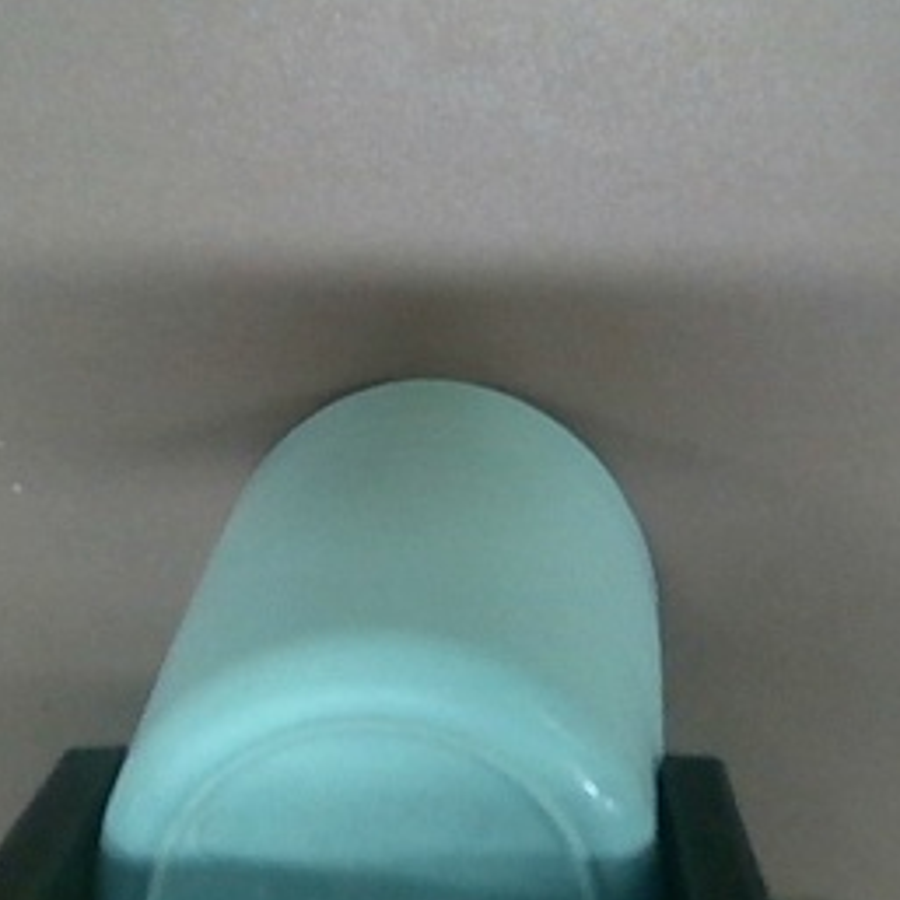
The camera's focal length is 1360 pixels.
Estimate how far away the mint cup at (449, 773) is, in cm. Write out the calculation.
Actual size ~ 5.1 cm
Opposite edges: (126, 762), (651, 780)
Size in the image = sqrt((651 - 126)**2 + (780 - 762)**2) = 525 px
Depth = focal length * actual size / size in the image = 1360 * 5.1 / 525 = 13.2 cm
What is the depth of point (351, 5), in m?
0.20
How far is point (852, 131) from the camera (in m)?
0.20
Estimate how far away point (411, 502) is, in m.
0.16
